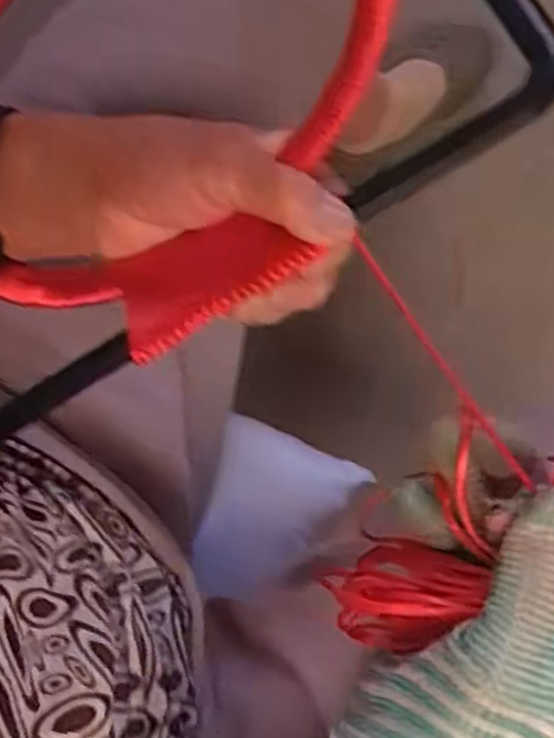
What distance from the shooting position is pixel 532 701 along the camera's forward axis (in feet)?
0.776

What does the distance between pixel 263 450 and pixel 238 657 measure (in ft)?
0.628

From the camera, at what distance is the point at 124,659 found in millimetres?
325

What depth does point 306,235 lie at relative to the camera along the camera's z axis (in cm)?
32.3

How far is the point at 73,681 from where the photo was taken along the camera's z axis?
0.283 m

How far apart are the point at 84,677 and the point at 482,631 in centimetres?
14.3

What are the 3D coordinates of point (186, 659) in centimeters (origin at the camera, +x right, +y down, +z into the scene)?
(-4.0, 13.2, 36.0)

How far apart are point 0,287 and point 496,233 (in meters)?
0.758

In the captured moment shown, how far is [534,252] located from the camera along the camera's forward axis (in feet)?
3.336

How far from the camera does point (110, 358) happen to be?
364 mm

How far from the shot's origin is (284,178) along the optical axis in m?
0.323

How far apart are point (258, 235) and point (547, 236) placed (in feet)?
2.481

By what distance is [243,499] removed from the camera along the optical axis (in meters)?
0.549

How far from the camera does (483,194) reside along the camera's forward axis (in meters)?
1.001

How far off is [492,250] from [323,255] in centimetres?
76.7

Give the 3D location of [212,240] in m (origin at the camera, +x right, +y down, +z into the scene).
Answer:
(-0.025, -0.053, 0.346)

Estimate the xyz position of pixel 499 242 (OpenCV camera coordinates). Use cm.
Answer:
(28.8, -16.1, 102.8)

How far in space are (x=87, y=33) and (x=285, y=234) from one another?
1.032ft
